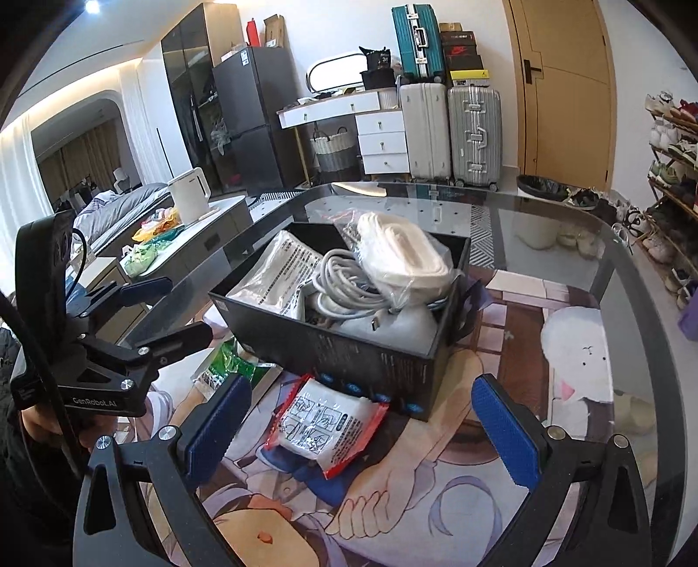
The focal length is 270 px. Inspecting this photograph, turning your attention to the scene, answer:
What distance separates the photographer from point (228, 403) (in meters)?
0.08

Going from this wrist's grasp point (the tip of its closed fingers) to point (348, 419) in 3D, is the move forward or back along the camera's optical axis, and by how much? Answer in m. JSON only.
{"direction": "forward", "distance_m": 0.021}

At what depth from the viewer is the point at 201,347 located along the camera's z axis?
0.14m

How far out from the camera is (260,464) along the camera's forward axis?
153 mm

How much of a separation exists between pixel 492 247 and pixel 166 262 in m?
0.93

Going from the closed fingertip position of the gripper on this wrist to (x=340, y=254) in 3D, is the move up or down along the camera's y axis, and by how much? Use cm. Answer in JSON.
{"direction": "up", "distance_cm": 6.7}

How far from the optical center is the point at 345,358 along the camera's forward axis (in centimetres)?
15.0

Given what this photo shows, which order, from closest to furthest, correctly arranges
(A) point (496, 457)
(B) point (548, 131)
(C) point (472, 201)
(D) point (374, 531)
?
(D) point (374, 531)
(A) point (496, 457)
(C) point (472, 201)
(B) point (548, 131)

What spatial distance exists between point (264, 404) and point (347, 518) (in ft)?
0.36

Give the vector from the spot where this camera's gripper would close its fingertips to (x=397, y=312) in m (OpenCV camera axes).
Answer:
(0.020, -0.030, 0.034)

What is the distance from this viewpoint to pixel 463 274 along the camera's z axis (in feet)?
0.55

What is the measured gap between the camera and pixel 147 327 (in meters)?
0.30

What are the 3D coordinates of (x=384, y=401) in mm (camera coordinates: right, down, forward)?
(15, 65, 168)

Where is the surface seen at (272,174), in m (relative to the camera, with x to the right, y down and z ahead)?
(-0.786, -1.125, 2.064)

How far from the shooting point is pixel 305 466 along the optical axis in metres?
0.15

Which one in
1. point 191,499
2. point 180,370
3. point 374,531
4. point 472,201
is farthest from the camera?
point 472,201

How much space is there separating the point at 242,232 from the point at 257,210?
1.68 metres

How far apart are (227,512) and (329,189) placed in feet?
2.10

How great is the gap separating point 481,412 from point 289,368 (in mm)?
154

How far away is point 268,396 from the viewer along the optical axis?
0.20m

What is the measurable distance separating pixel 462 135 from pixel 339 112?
87.2 centimetres

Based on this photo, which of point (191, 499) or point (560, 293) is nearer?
point (191, 499)

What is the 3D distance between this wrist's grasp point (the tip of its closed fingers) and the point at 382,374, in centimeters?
1.8

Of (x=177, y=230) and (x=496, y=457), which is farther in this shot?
(x=177, y=230)

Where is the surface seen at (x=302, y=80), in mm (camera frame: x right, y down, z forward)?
(-538, -2005, 1747)

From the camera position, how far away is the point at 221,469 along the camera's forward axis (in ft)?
0.49

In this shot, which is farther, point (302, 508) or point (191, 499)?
point (302, 508)
